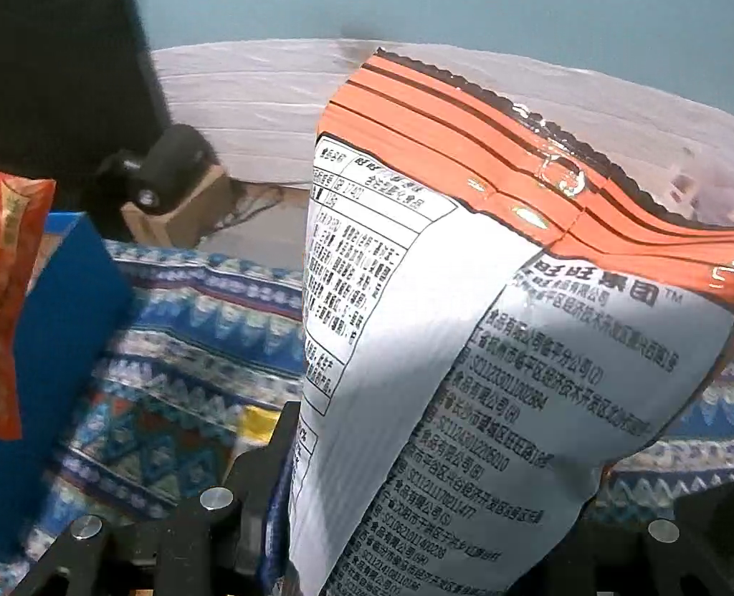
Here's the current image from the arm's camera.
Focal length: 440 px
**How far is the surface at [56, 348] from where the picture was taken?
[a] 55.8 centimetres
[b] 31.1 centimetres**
[b]

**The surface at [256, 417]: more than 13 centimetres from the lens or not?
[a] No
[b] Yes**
[b]

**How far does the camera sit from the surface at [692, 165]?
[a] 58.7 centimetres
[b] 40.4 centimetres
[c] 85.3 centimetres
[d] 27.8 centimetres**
[a]

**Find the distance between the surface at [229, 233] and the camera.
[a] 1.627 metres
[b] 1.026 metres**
[b]

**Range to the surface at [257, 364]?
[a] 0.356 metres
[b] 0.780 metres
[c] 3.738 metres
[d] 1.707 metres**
[a]

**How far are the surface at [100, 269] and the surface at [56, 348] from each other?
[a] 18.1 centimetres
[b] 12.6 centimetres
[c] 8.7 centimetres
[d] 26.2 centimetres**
[c]

